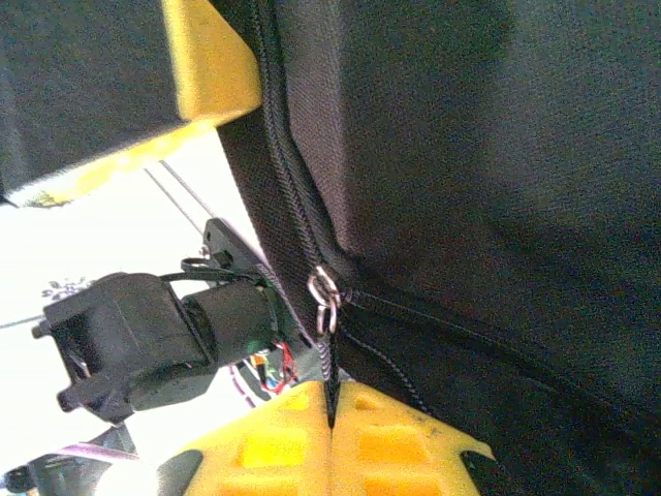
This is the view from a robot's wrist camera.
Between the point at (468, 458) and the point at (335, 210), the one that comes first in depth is the point at (468, 458).
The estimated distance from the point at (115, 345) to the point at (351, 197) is 18.8 cm.
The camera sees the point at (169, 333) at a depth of 24.6 cm.
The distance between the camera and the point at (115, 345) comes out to 23.2 cm.
